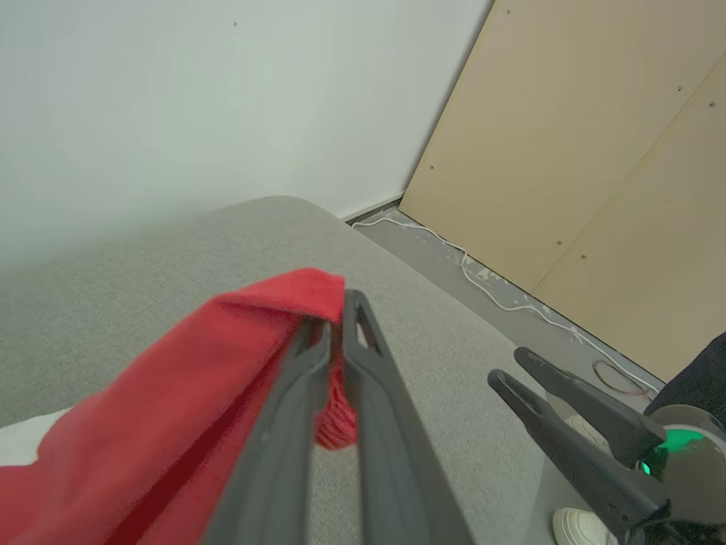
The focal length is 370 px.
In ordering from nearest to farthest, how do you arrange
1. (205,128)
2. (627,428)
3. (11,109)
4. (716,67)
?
1. (627,428)
2. (11,109)
3. (205,128)
4. (716,67)

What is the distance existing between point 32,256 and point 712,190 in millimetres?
1379

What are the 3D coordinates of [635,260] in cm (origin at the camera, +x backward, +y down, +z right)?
(-110.4, -3.4, 77.9)

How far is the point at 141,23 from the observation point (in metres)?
0.376

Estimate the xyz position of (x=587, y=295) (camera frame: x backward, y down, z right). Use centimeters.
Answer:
(-121.7, 7.2, 70.6)

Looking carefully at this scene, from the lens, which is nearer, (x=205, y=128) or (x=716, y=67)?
(x=205, y=128)

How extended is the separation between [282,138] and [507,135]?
803 mm

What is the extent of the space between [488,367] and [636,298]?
93.8cm

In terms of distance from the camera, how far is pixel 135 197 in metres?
0.499

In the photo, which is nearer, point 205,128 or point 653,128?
point 205,128

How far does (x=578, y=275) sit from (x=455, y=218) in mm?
451

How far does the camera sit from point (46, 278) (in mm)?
325

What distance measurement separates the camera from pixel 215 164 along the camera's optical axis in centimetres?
57.9

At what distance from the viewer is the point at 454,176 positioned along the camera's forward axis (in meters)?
1.356

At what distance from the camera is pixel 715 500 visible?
15.6 cm

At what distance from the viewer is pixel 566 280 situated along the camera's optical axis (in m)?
1.243

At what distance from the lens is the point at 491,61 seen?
3.643 feet

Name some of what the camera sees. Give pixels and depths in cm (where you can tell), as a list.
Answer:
- tan panel (643,174): 101.1 cm
- red fabric (213,379)
